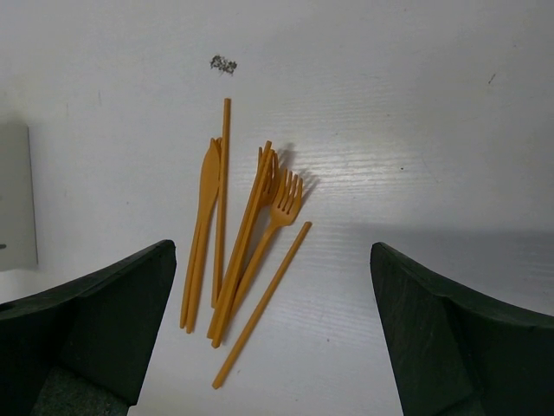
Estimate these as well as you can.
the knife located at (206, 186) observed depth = 30.8 cm
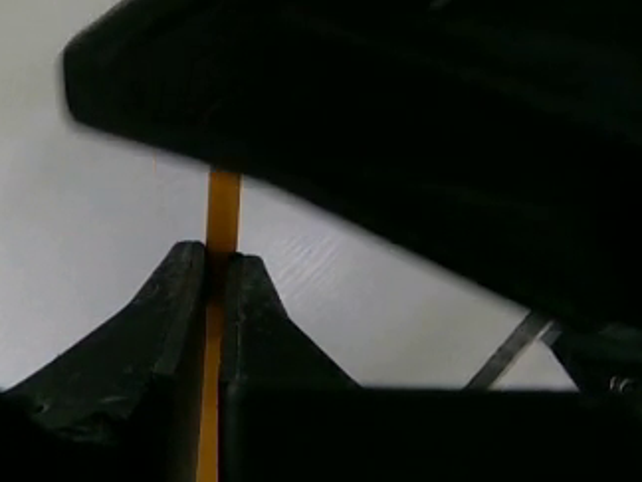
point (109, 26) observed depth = 9.2 cm
